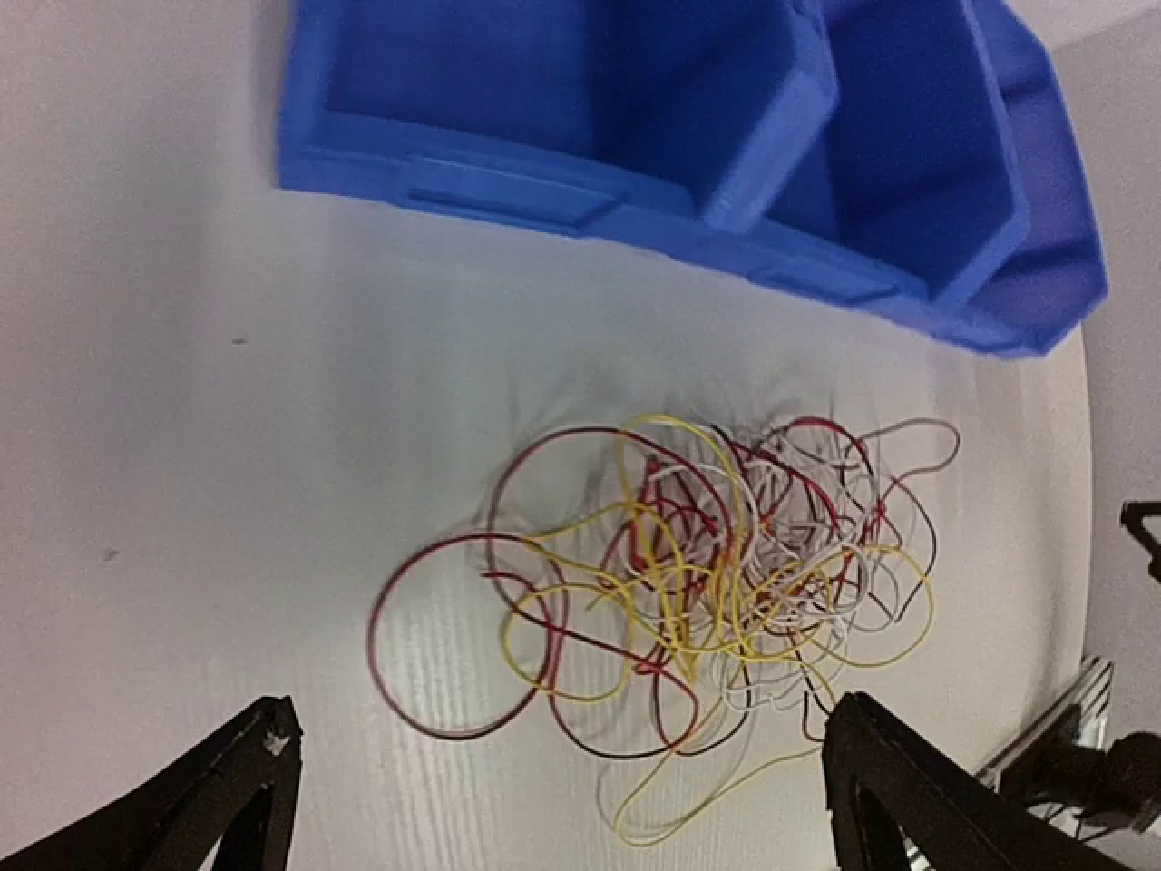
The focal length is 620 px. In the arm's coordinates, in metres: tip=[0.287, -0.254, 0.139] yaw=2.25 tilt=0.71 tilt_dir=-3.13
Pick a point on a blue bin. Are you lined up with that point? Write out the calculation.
Blue bin: pixel (557, 117)
Going straight down, the gripper lands at: (389, 602)
Gap right in the image ≈ 0.061 m
Gap up in the image ≈ 0.199 m
Image right, in the arm's axes = (cos(yaw), sin(yaw)) = (cos(2.25), sin(2.25)) = (-0.628, 0.778)
Image up, in the arm's axes = (-sin(yaw), cos(yaw)) = (-0.778, -0.628)
Move = gap right × image right + gap up × image up = 0.061 × (-0.628, 0.778) + 0.199 × (-0.778, -0.628) = (-0.193, -0.078) m
Goal = tip + move = (0.287, -0.254) + (-0.193, -0.078) = (0.094, -0.332) m
Length of the move = √((-0.193)² + (-0.078)²) = 0.208 m
Lined up (within 0.02 m)? 0.208 ≥ 0.02, so no
